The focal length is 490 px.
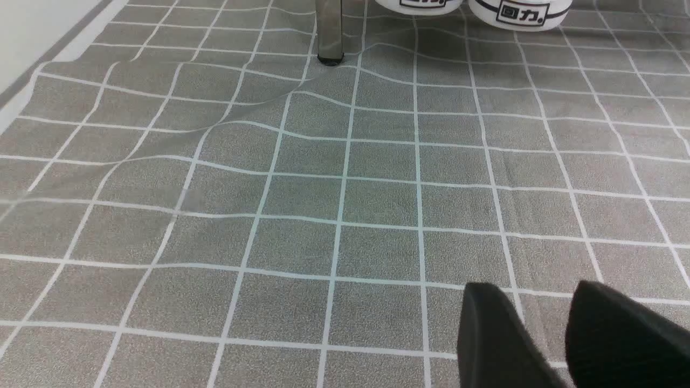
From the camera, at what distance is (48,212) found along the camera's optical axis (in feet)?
0.93

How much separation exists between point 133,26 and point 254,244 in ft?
0.97

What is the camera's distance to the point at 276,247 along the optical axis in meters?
0.27

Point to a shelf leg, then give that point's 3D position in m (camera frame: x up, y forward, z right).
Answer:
(330,32), at (0.135, 0.392, -0.014)

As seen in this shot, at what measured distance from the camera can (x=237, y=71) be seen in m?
0.40

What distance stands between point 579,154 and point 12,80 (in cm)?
43.5

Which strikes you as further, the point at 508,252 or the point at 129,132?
the point at 129,132

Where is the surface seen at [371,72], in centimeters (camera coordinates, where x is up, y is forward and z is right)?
(10.5, 40.1, 2.0)

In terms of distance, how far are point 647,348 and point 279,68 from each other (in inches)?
14.26

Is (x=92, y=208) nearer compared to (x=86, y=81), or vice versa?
(x=92, y=208)

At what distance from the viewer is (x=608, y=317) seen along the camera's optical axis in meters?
0.10

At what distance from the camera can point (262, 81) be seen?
392mm

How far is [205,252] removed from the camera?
10.50 inches

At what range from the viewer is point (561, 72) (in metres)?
0.41

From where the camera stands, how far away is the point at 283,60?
1.361 feet

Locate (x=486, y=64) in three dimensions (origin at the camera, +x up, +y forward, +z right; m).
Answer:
(0.116, 0.418, 0.119)

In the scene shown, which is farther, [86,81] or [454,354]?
[86,81]

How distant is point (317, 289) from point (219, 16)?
32.8 cm
